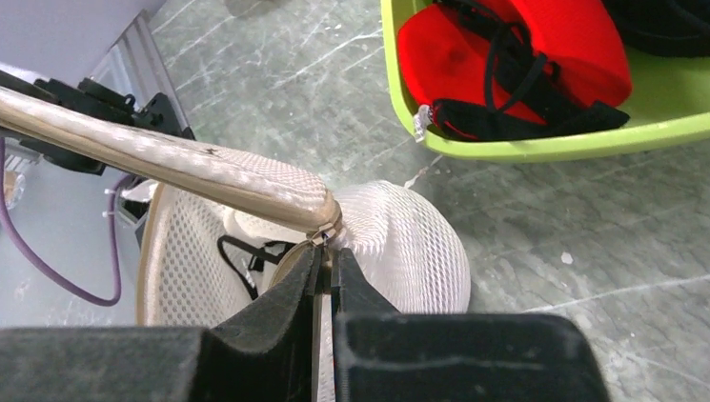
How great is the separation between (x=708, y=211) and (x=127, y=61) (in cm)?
70.3

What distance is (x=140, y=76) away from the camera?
0.588 metres

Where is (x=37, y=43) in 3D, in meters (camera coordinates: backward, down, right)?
(-0.599, -0.234, -0.471)

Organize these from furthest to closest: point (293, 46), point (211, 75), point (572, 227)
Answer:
point (211, 75), point (293, 46), point (572, 227)

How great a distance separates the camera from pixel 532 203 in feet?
0.951

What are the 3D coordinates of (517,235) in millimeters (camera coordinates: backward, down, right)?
(-288, 24, 113)

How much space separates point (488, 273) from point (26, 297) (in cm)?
65.5

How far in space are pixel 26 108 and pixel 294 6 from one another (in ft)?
1.348

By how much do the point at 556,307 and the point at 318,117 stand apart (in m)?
0.263

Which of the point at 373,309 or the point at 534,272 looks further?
the point at 534,272

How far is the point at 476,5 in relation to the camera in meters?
0.290

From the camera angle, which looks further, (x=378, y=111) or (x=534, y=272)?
(x=378, y=111)

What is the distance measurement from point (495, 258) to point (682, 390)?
0.399 ft

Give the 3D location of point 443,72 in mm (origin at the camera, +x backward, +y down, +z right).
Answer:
(-300, -92, 64)

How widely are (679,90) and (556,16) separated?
4.90 inches

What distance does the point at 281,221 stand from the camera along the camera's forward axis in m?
0.142

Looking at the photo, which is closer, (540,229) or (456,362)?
(456,362)

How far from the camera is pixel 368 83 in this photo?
0.388m

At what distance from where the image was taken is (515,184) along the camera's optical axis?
0.979ft

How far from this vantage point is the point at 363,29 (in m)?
0.409

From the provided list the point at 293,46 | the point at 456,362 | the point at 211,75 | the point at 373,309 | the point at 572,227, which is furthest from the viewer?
the point at 211,75

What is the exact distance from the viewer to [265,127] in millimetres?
439

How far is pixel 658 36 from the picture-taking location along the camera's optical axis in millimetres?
234
